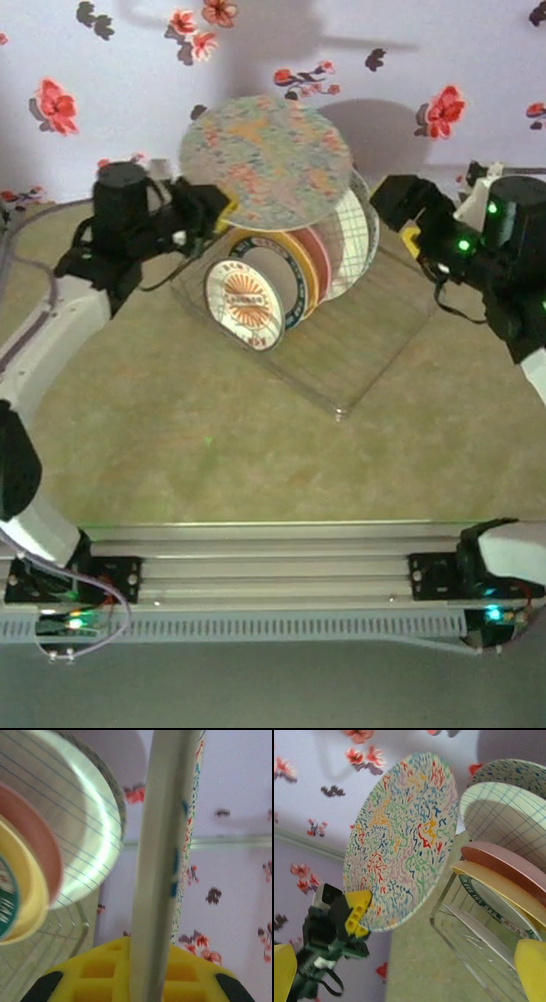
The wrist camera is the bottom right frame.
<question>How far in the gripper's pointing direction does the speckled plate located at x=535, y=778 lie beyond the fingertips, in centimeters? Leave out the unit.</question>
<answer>24.4</answer>
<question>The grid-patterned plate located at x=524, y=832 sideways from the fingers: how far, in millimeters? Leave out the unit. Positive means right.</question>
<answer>190</answer>
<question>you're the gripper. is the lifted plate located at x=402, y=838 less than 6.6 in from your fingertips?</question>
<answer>No.</answer>
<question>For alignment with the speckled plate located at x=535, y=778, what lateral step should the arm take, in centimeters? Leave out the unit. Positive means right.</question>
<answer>17.7</answer>
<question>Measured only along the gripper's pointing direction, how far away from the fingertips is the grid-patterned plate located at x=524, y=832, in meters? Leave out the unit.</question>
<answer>0.263</answer>
